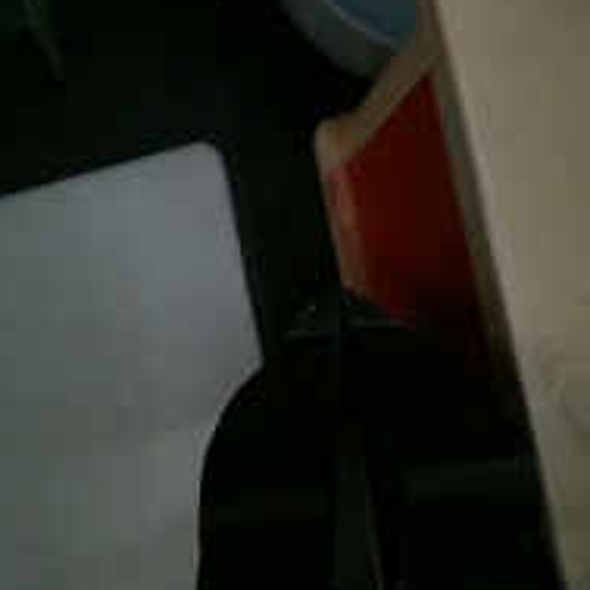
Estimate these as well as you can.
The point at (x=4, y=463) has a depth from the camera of 178 millimeters.
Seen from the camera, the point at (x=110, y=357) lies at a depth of 187 millimeters.
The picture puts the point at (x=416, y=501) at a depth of 73 millimeters.
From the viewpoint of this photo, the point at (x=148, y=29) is 197 millimeters away.
